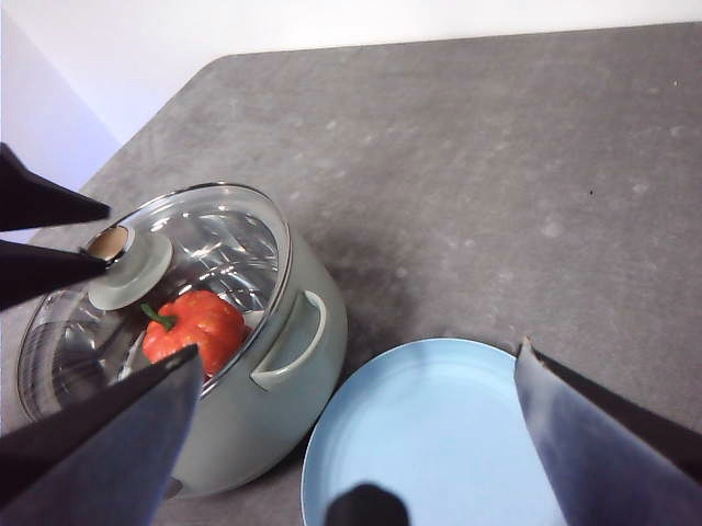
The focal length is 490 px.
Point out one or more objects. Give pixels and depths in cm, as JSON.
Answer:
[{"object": "plate", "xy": [439, 439], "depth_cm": 37.8}, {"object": "steamer", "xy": [280, 384], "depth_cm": 33.2}, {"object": "orange-red pumpkin", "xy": [195, 327], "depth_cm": 39.9}, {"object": "lid", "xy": [210, 247], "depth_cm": 49.1}]

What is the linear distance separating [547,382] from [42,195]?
271 mm

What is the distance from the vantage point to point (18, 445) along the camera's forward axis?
0.08 meters

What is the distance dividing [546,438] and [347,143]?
1.931 feet

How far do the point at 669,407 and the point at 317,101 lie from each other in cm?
61.3

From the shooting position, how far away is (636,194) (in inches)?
17.83

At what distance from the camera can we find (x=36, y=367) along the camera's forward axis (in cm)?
39.1

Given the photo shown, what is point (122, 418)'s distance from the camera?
0.09m

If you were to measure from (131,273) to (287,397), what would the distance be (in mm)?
143

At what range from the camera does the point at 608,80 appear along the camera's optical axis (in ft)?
1.84

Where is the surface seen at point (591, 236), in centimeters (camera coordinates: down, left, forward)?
(-2.3, -20.6, 44.2)

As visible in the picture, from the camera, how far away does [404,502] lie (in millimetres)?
360

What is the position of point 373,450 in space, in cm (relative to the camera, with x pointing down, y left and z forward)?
(14.9, -1.1, 39.0)

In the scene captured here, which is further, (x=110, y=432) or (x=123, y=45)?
(x=123, y=45)

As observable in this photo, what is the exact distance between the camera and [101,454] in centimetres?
8.5

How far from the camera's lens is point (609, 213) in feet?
1.48

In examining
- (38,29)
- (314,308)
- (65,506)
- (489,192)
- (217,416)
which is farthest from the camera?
(38,29)

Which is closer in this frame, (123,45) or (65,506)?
(65,506)
